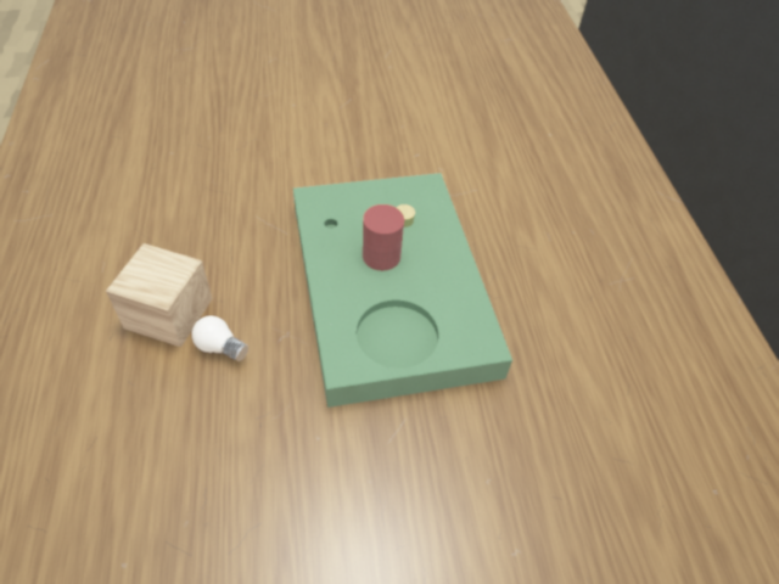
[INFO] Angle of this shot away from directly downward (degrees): 38
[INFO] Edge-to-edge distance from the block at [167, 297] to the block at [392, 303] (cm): 6.4
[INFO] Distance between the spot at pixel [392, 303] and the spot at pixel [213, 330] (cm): 11.3
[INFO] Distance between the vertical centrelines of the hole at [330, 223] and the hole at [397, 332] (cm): 10.3
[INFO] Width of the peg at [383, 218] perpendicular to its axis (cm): 2.6
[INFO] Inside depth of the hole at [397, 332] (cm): 0.7
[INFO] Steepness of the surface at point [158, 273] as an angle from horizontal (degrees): 0
